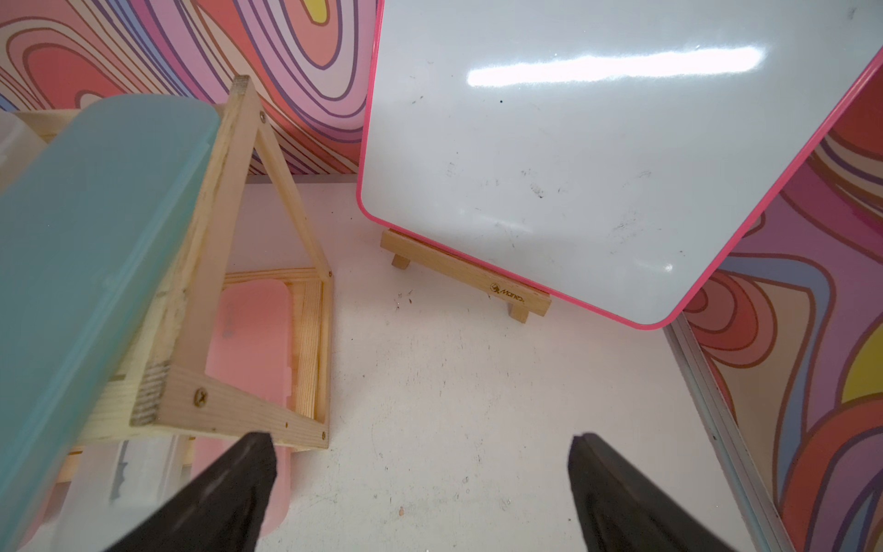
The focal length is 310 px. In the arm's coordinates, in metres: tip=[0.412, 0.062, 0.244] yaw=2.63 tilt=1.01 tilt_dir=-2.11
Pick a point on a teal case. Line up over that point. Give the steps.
Teal case: at (86, 249)
Spot straight below the gripper: (415, 469)
Gap right in the picture ≈ -0.136 m
Gap up in the picture ≈ 0.063 m
Picture right, in the arm's axes = (cos(yaw), sin(yaw)) = (cos(2.63), sin(2.63)) = (-0.872, 0.490)
Picture up, in the arm's axes = (-sin(yaw), cos(yaw)) = (-0.490, -0.872)
Move = gap right * picture right + gap up * picture up = -0.136 * (-0.872, 0.490) + 0.063 * (-0.490, -0.872) = (0.088, -0.122) m
Goal = tip + move = (0.412, 0.062) + (0.088, -0.122) = (0.500, -0.060) m
Length of the move = sqrt(0.088^2 + (-0.122)^2) = 0.150 m
Lined up before moving (within 0.02 m)? 0.150 >= 0.02, so no
